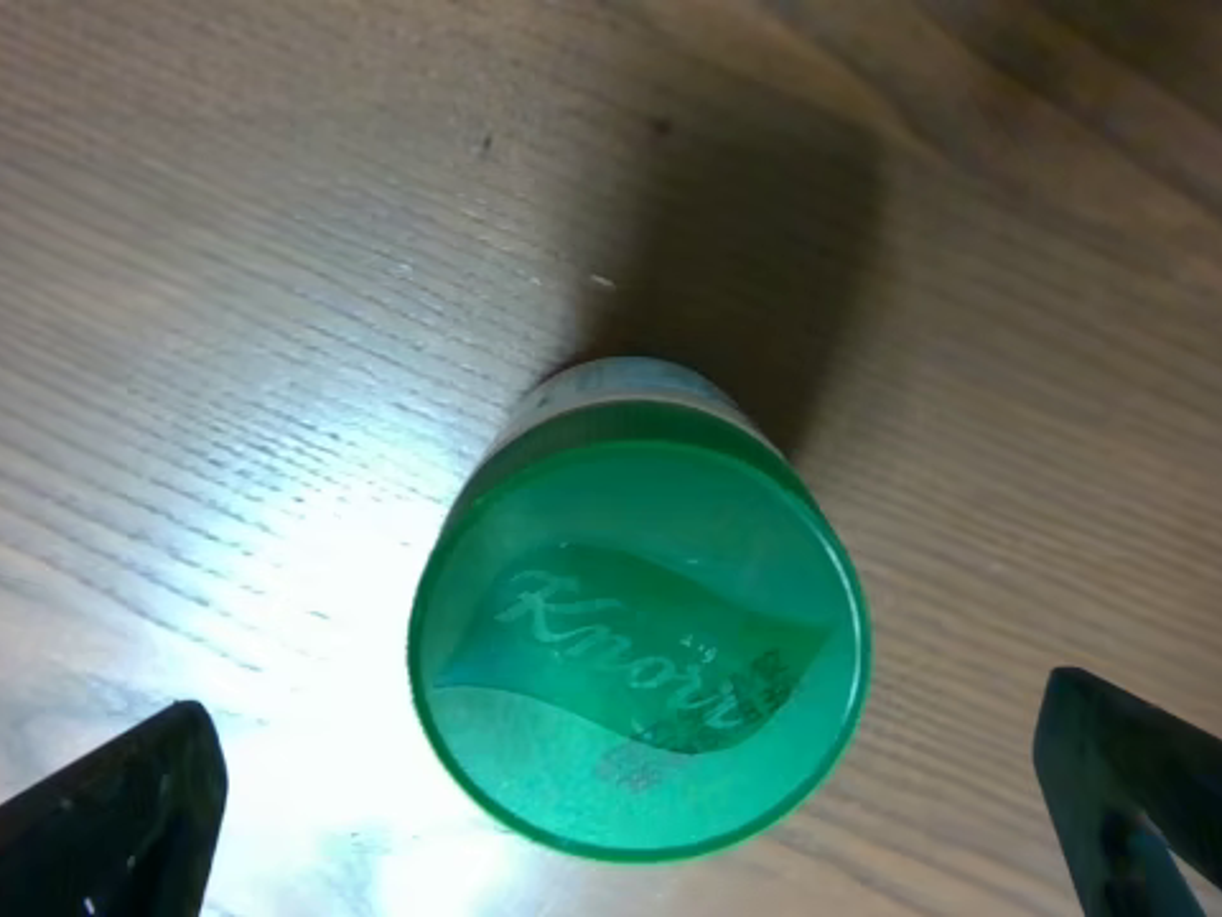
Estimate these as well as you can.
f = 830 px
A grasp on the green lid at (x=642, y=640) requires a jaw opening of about 6.3 centimeters.
